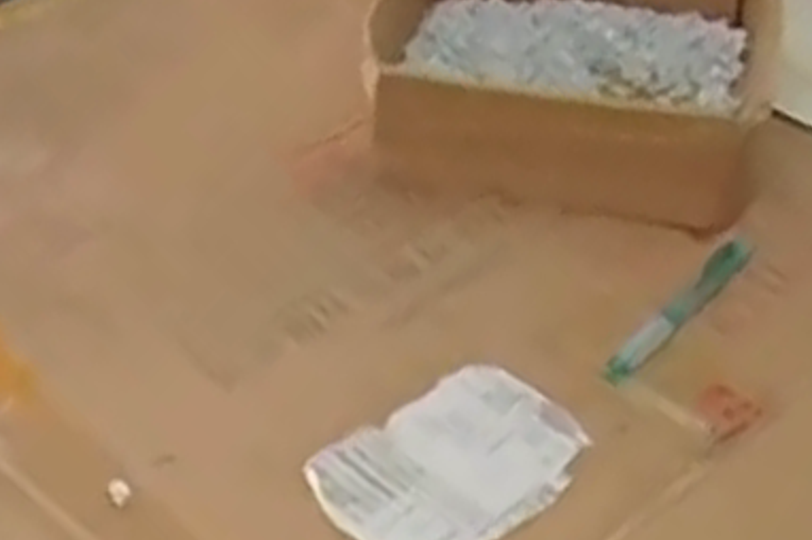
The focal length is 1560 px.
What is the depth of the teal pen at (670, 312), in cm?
76.2
